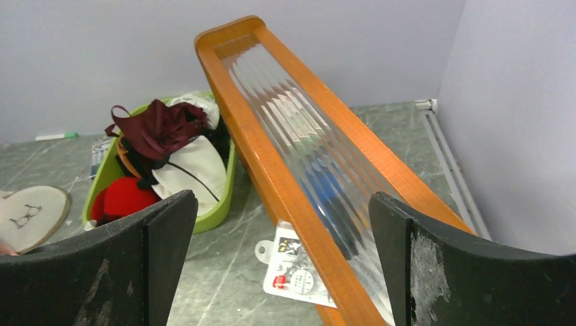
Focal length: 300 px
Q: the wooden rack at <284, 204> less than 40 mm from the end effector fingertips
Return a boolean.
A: False
